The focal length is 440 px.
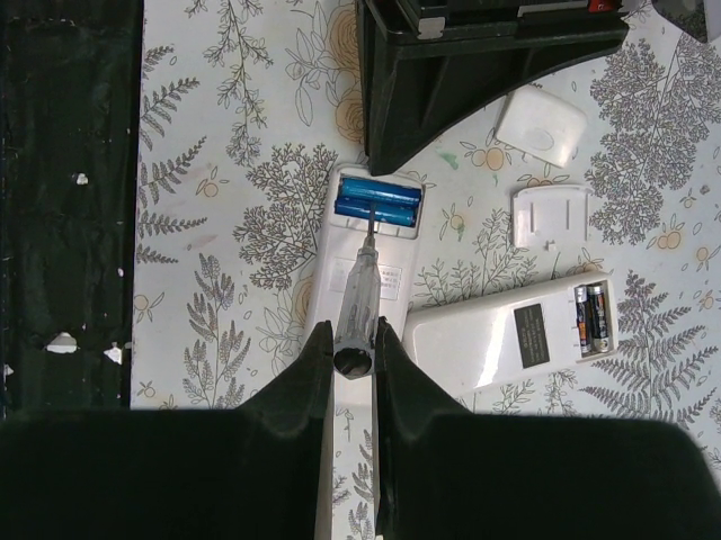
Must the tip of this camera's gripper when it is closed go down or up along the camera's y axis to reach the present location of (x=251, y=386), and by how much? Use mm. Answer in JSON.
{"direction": "down", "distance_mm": 46}

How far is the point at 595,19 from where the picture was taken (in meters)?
0.170

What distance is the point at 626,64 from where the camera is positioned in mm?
260

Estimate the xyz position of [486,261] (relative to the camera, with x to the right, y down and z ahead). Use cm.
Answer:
(7.5, -0.8, 26.6)

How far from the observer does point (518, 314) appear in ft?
0.832

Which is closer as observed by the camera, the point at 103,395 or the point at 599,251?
the point at 103,395

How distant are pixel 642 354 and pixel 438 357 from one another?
0.148 m

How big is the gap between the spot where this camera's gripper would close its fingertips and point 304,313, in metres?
0.110

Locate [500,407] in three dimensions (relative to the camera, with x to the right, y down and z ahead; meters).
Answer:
(0.089, 0.085, 0.281)

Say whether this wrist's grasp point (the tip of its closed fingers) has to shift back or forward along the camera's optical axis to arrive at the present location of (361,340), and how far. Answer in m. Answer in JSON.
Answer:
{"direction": "back", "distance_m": 0.027}

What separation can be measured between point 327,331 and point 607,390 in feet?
0.794

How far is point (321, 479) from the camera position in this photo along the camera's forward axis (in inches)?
3.10

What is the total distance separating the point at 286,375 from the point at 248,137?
0.578 feet

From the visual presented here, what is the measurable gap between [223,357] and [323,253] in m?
0.085

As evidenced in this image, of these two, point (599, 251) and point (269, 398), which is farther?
point (599, 251)

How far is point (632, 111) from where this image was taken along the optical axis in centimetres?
26.5

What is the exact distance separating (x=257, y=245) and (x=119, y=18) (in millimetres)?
134

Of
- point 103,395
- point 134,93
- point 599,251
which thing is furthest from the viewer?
point 599,251

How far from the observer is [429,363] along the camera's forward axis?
9.84 inches

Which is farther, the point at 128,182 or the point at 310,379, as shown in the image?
the point at 128,182

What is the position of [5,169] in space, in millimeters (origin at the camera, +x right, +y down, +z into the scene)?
(-183, -54, 225)

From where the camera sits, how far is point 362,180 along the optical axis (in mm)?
237

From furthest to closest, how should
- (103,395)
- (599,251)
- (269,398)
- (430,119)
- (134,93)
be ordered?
(599,251) → (103,395) → (134,93) → (430,119) → (269,398)

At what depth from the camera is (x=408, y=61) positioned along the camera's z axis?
6.94 inches

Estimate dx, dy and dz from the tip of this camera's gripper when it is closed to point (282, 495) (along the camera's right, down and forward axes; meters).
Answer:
(-0.009, 0.009, -0.093)

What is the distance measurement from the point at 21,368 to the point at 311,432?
0.253 metres

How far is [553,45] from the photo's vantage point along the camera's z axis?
0.180m
